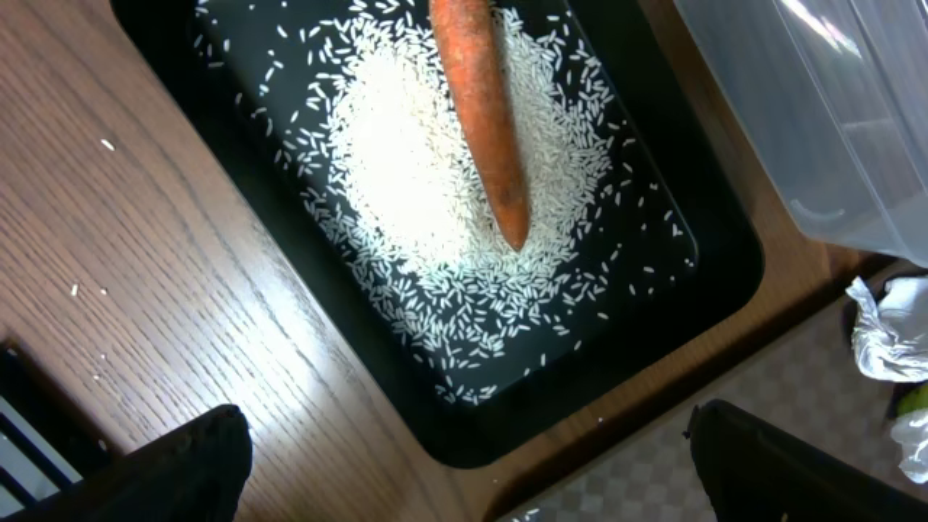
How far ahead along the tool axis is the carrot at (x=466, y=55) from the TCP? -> 15.6 cm
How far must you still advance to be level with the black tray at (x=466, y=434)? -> 11.4 cm
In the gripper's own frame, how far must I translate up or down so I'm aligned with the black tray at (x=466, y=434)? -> 12.1 cm down
